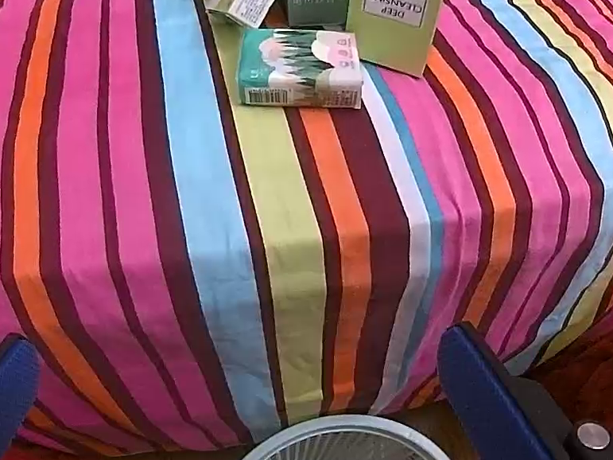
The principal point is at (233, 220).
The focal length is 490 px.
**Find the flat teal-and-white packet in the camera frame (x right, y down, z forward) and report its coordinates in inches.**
(1.4, -3.0, 10.4)

